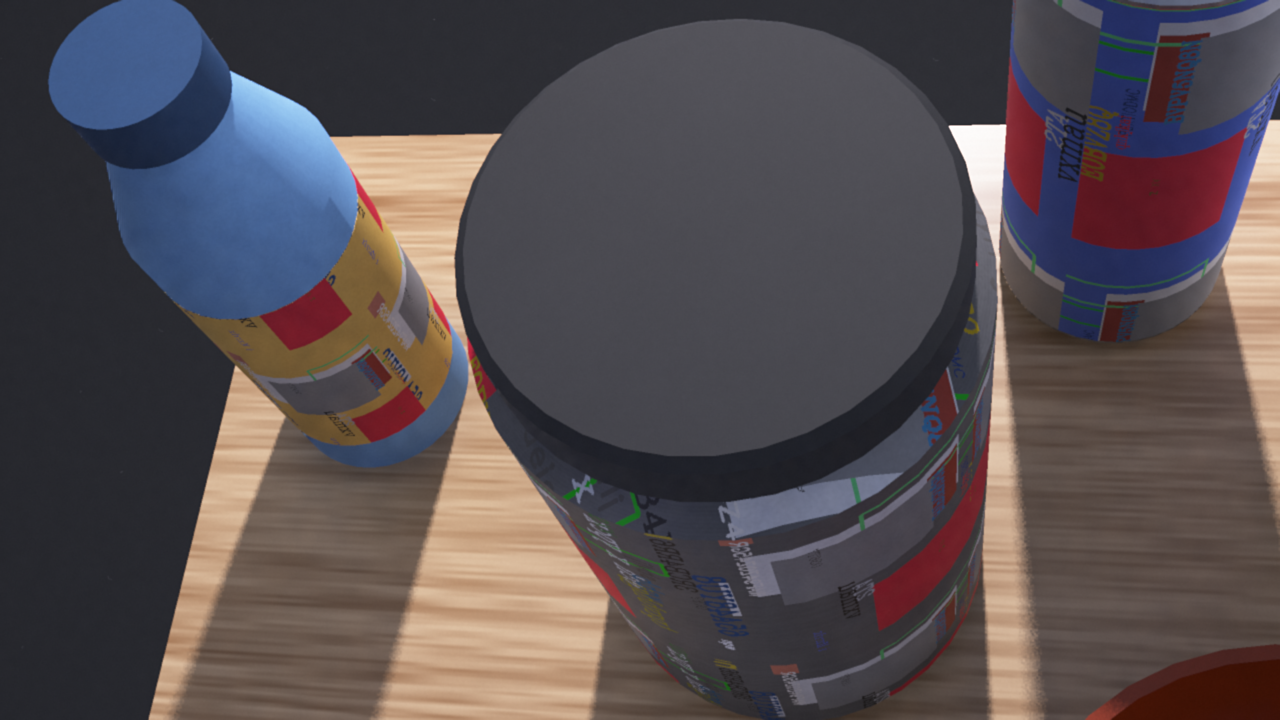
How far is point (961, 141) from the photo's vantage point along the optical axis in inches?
15.58

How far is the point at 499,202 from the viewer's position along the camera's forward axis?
0.764ft

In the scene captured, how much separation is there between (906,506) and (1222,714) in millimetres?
112

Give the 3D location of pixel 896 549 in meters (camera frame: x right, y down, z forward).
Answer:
(0.043, 0.032, 0.249)

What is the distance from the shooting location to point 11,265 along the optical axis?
142.5 cm

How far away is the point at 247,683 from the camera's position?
365 millimetres

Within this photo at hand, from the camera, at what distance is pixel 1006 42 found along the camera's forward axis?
1.326 metres

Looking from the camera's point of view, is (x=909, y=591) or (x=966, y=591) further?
(x=966, y=591)

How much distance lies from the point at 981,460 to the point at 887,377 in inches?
2.61

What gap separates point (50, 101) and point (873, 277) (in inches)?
57.58

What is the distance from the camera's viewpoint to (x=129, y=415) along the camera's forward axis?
4.345ft

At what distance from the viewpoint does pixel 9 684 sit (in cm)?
123.0

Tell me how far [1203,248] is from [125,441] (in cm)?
114.9

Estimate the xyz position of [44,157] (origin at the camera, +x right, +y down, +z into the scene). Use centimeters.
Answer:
(-59.2, -20.1, 147.7)

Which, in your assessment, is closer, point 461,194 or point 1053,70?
point 1053,70

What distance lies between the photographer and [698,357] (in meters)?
0.214

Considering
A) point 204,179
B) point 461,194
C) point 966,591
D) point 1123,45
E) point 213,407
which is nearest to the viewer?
point 1123,45
